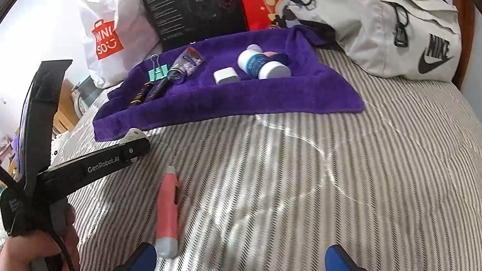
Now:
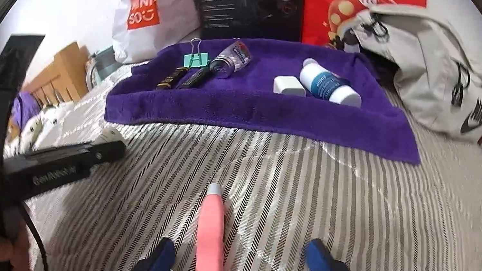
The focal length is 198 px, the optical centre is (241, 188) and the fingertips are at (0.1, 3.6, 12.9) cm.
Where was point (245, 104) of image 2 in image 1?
[187, 103]
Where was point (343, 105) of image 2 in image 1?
[269, 79]
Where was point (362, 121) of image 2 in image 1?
[286, 87]
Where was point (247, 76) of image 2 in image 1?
[199, 76]
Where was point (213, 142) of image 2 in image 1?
[172, 137]
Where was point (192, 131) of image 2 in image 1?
[158, 133]
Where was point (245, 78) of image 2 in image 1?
[197, 79]
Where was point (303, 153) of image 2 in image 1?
[237, 129]
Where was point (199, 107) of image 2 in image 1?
[158, 114]
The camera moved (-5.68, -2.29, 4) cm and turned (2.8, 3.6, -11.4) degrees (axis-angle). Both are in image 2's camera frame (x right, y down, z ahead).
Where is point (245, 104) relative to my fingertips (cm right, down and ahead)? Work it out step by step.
Same point in image 1: (187, 103)
Lens distortion: too large to triangulate
Estimated depth: about 16.1 cm
Right of the camera: about 0.3 cm
Down from the camera: about -7.2 cm
From the fingertips = (right, down, depth) - fingertips = (0.3, -7.2, 16.1) - (0.1, 3.6, 12.9) = (0.2, -10.8, 3.2) cm
Would the fingertips close on that exact spot? no
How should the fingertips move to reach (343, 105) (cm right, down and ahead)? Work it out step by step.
Same point in image 1: (269, 79)
Lens distortion: too large to triangulate
Estimated depth: about 14.2 cm
Right of the camera: about 8.7 cm
Down from the camera: about -7.1 cm
From the fingertips = (right, down, depth) - fingertips = (8.7, -7.1, 14.2) - (0.1, 3.6, 12.9) = (8.6, -10.7, 1.3) cm
Would the fingertips close on that exact spot? no
